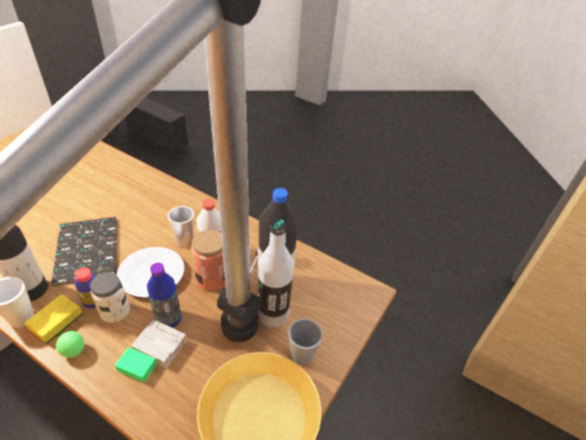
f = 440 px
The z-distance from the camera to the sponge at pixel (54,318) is 97.9 cm.
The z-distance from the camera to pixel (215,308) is 106.5 cm.
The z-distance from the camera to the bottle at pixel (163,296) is 93.3 cm.
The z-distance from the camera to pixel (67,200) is 131.6 cm.
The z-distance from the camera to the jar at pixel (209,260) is 102.0 cm.
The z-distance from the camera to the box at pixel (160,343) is 95.8 cm.
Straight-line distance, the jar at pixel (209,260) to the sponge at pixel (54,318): 36.4 cm.
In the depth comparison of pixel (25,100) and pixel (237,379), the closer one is pixel (237,379).
